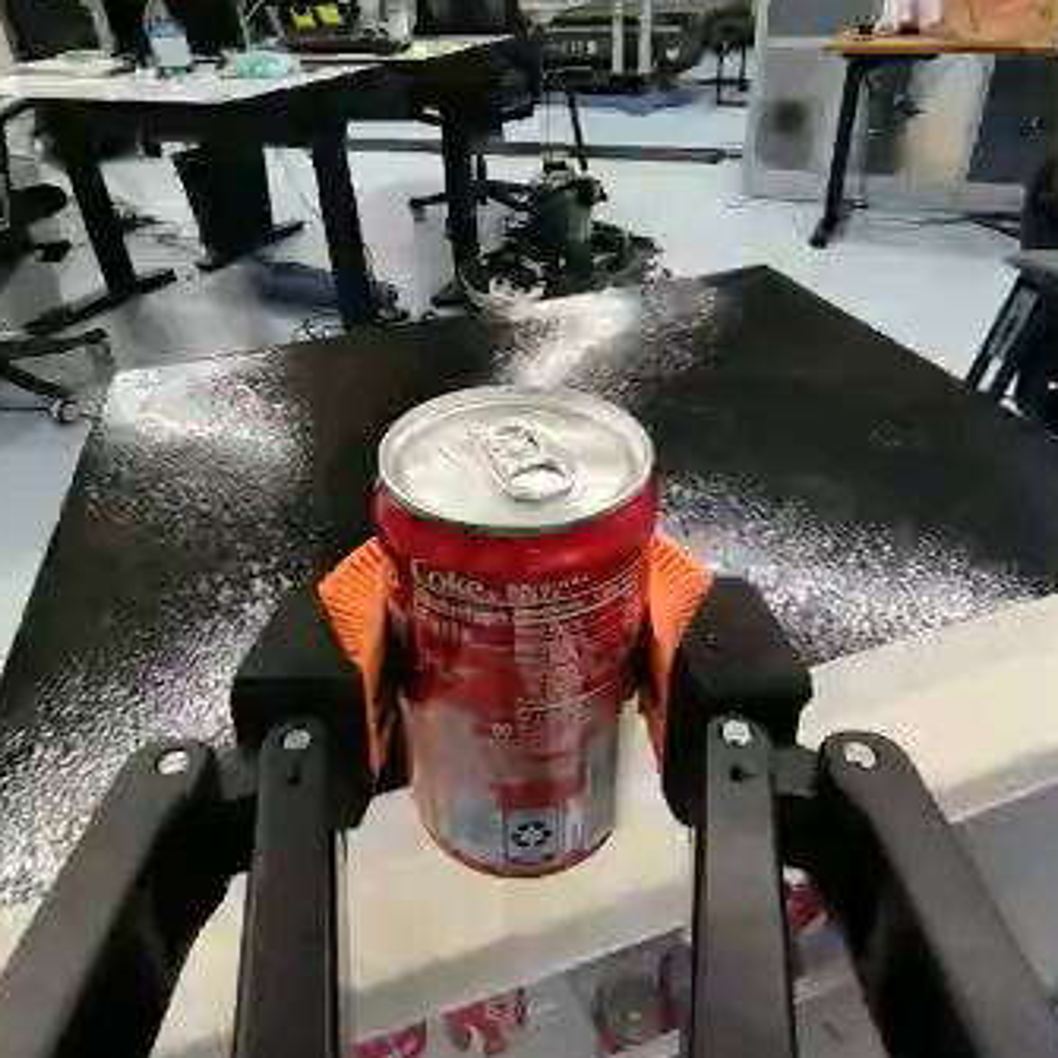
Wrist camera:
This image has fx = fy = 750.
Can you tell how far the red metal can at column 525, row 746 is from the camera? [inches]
Estimated at 6.2 inches.
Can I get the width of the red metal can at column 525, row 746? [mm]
Around 49 millimetres, I'd say.
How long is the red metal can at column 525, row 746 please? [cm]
Around 11.2 centimetres long.
